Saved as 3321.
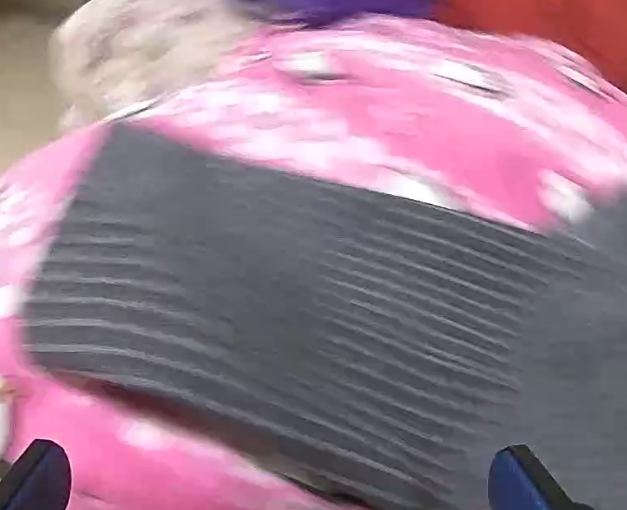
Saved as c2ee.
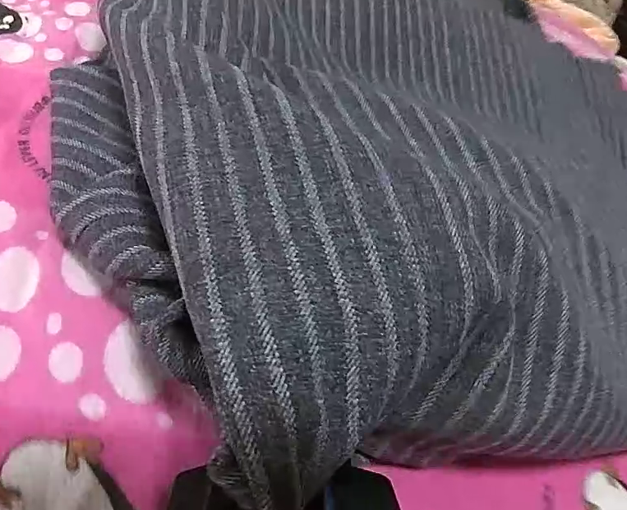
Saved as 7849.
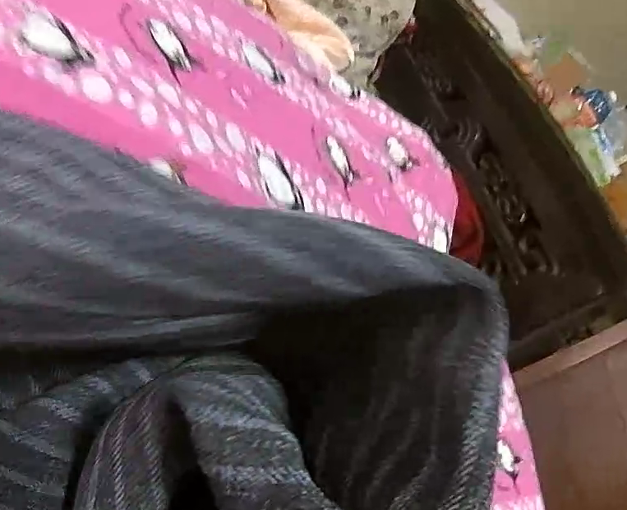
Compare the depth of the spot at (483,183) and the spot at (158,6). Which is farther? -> spot at (483,183)
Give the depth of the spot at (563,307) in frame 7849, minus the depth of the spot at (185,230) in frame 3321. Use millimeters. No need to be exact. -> 627
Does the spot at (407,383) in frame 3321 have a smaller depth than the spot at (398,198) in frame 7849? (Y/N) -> Y.
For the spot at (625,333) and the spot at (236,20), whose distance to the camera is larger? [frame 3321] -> spot at (236,20)
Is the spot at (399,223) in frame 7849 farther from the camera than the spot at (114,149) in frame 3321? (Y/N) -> Y.
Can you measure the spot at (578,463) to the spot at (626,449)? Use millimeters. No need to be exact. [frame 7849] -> 76
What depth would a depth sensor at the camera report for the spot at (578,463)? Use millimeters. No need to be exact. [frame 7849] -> 599
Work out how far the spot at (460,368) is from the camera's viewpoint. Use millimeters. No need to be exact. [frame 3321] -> 194
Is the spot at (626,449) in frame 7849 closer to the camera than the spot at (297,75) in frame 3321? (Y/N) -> N.
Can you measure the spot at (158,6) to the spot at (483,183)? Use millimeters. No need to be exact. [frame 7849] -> 784
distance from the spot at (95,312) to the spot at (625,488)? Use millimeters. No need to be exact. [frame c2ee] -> 205
